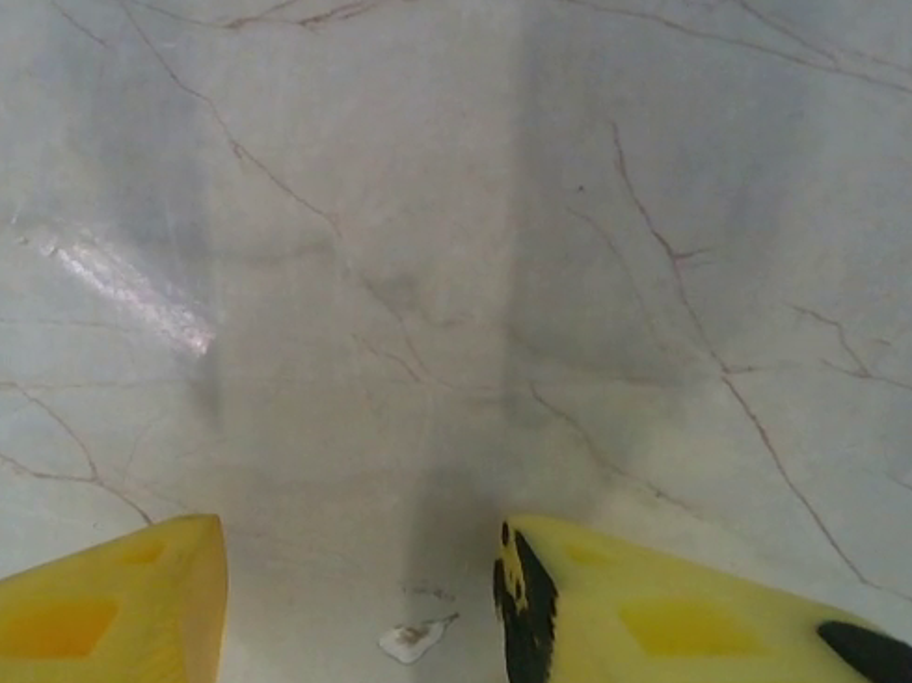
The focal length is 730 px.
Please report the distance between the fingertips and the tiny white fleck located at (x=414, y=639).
16 mm
